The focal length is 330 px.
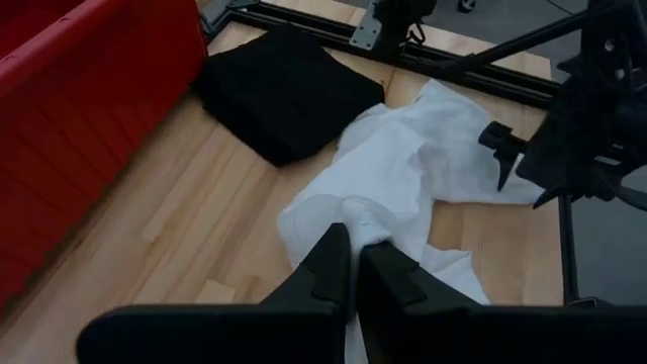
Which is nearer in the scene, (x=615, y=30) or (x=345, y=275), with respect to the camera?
(x=345, y=275)

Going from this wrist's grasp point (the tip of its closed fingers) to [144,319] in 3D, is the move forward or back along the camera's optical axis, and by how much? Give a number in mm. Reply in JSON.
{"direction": "back", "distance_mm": 74}

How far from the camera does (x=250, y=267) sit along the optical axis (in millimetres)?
444

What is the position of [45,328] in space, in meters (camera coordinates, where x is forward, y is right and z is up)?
(0.384, -0.332, -0.169)

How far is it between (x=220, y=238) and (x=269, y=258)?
0.08 metres

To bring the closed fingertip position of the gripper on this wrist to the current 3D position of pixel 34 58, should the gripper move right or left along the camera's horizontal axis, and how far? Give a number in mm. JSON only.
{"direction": "left", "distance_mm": 277}

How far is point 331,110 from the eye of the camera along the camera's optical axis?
581mm

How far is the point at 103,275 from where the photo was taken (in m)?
0.42

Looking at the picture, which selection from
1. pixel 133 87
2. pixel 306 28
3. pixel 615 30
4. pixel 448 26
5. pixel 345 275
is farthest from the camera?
pixel 448 26

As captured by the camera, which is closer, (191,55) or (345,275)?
(345,275)

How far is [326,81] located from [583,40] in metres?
0.39

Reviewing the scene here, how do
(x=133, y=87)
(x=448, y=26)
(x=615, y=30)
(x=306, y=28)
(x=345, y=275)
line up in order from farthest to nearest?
(x=448, y=26)
(x=306, y=28)
(x=133, y=87)
(x=615, y=30)
(x=345, y=275)

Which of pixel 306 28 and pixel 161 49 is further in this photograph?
pixel 306 28

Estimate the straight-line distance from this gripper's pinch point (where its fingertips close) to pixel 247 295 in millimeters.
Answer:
355

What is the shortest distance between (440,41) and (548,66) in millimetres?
250

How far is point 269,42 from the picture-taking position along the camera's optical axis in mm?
649

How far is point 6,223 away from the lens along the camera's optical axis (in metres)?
0.34

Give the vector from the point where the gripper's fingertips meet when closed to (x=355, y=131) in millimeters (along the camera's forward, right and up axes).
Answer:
(452, 40, 110)

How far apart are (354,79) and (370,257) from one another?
596 mm

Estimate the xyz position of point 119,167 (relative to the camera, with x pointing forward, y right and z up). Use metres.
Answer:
(0.471, -0.300, 0.026)

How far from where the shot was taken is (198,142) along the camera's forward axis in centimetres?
54.9

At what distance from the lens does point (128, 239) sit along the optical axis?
45.0 centimetres

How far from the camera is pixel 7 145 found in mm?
308

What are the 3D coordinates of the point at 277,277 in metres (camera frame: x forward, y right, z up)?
(0.439, -0.065, -0.124)

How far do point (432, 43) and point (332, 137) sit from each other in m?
0.39

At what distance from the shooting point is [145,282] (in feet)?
1.38

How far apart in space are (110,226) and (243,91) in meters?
0.30
